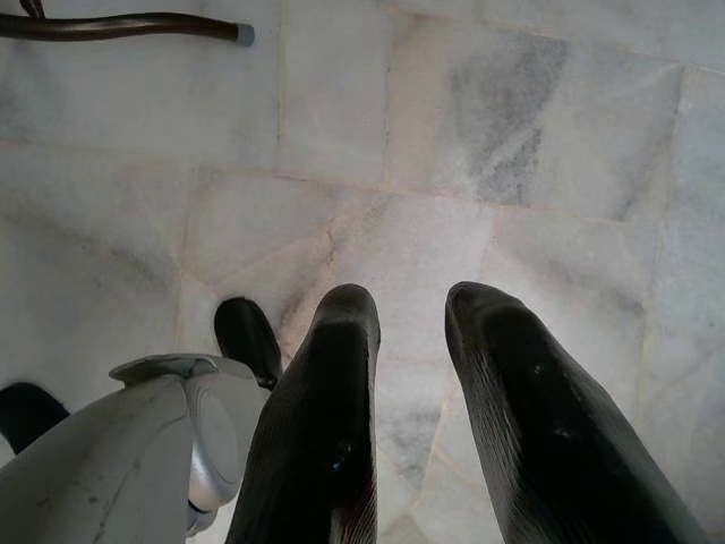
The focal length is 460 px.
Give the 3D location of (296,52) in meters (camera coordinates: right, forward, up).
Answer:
(-0.093, 0.648, 0.303)

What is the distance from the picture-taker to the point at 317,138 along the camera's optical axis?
2.140 ft

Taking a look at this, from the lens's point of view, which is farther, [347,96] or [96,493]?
[347,96]

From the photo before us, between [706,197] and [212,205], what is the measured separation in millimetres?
752

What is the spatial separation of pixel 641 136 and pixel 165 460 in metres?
0.768

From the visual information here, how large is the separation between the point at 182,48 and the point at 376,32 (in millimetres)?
273

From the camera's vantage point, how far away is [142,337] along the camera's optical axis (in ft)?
2.089

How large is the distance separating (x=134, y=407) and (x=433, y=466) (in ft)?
1.806

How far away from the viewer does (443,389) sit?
0.675 meters

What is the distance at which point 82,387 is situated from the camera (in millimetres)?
630

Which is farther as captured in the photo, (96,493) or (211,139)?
(211,139)

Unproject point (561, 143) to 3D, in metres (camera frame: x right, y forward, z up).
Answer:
(0.300, 0.687, 0.185)

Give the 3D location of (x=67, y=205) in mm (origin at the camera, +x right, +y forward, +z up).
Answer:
(-404, 627, 83)

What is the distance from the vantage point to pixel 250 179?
25.41 inches

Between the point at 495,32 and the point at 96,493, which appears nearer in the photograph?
the point at 96,493

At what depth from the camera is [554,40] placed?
68.3 cm

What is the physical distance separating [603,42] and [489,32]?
0.178 m

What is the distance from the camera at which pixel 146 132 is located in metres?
0.633

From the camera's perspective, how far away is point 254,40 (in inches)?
25.32

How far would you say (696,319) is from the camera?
0.715m

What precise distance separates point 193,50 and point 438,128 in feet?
1.190
